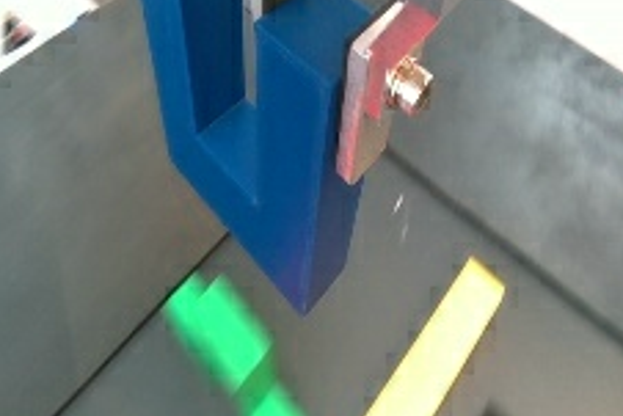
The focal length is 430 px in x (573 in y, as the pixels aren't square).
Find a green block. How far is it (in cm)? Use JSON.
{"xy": [213, 323], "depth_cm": 31.5}
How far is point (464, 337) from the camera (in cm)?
37.5
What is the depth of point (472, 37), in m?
0.476
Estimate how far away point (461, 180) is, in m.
0.478
